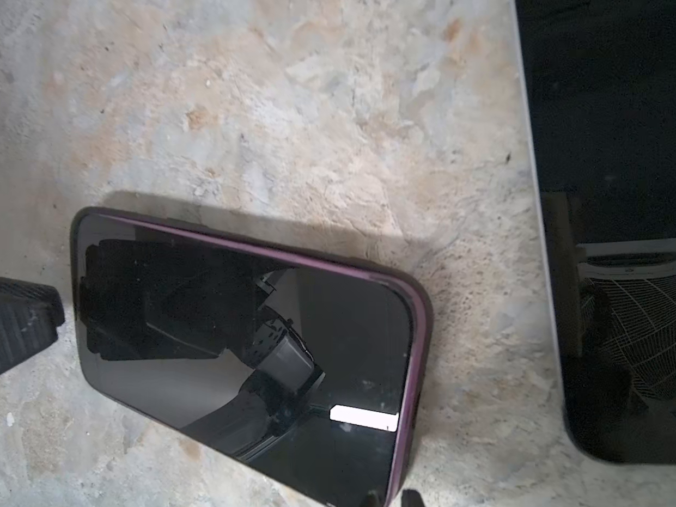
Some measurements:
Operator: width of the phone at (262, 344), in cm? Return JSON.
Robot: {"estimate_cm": 7.4}
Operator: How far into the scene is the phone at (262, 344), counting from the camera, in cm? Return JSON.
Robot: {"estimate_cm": 11.8}
